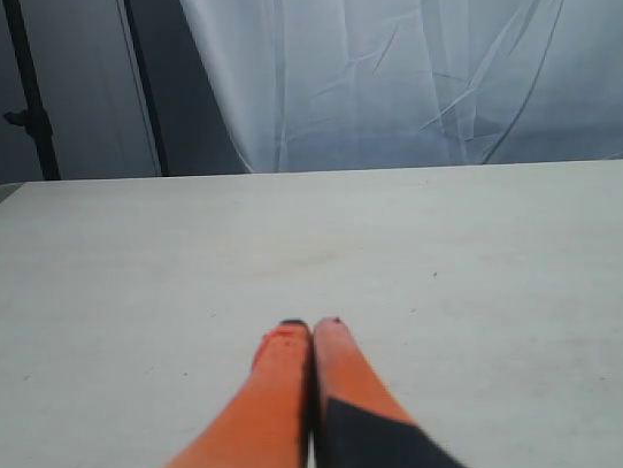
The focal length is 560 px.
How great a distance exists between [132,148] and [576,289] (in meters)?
0.896

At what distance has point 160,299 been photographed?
0.489 meters

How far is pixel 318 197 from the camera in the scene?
0.644m

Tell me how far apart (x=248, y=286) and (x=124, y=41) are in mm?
712

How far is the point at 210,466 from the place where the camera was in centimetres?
6.8

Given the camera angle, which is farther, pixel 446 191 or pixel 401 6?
pixel 401 6

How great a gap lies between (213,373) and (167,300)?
10.5 cm

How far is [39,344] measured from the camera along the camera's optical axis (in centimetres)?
44.9

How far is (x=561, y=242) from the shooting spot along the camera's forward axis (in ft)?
1.717

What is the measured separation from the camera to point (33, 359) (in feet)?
1.420

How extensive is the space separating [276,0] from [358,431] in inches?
27.63

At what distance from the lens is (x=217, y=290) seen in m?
0.495

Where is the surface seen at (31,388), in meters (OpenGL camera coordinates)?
(-0.198, -0.108, -0.407)

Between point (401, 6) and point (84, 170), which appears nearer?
point (401, 6)

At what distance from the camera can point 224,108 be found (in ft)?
2.482

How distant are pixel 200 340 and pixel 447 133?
48.9 cm

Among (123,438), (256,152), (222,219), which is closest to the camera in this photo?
(123,438)

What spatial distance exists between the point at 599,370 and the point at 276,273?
26.2cm

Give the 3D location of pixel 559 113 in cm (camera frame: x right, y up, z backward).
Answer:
(32.8, 16.0, -75.2)

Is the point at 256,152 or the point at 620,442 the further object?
the point at 256,152

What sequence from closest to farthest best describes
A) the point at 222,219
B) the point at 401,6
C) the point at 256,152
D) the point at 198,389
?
1. the point at 198,389
2. the point at 222,219
3. the point at 401,6
4. the point at 256,152

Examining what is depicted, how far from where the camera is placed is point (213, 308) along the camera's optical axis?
0.472 meters

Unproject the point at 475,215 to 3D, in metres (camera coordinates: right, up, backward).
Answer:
(0.167, 0.019, -0.578)
